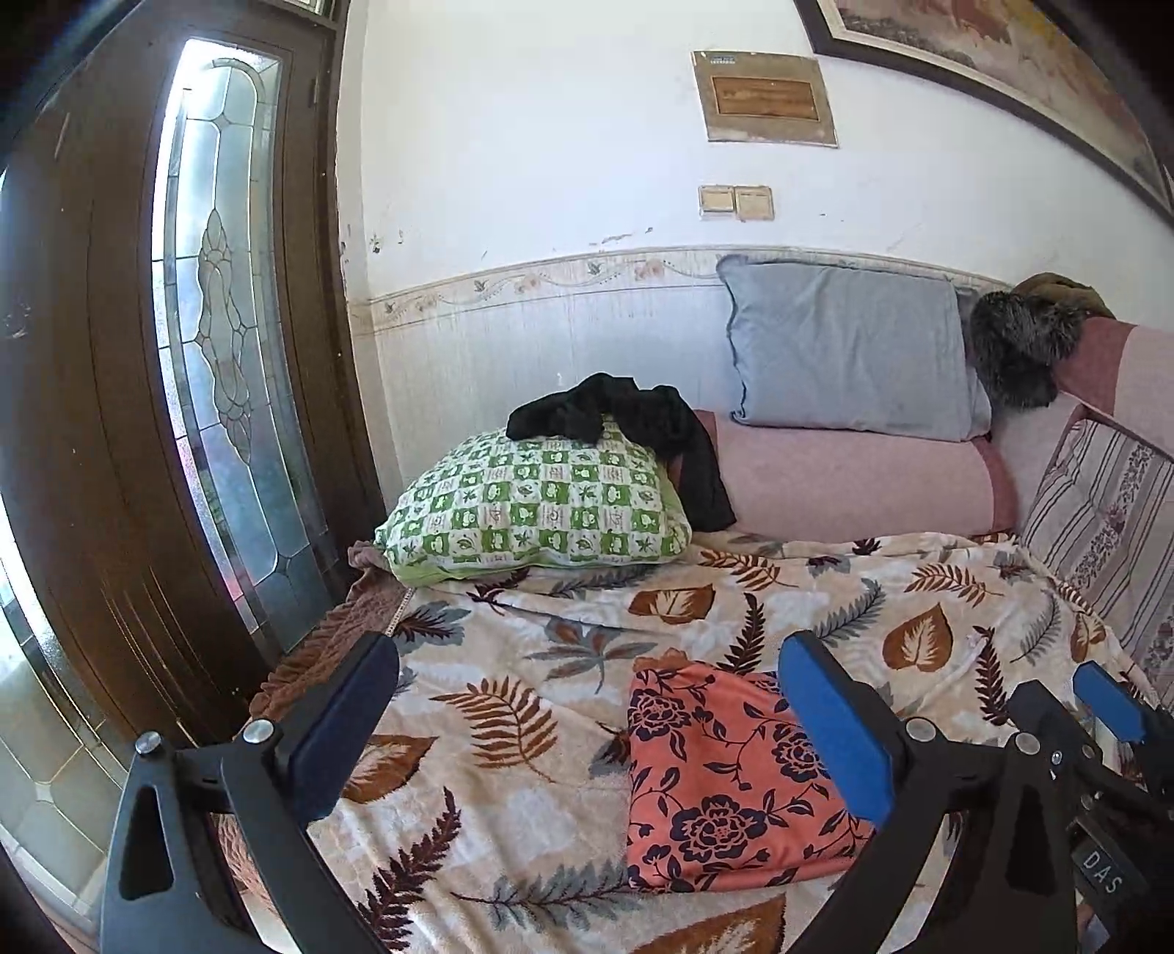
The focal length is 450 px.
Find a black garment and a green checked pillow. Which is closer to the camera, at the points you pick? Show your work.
Black garment: pixel (654, 419), depth: about 81.8 cm
Green checked pillow: pixel (499, 505), depth: about 70.1 cm
Compare the depths: 70.1 < 81.8
Closer: green checked pillow
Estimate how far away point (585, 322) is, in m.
1.016
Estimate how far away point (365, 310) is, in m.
1.105
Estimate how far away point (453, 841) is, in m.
0.324
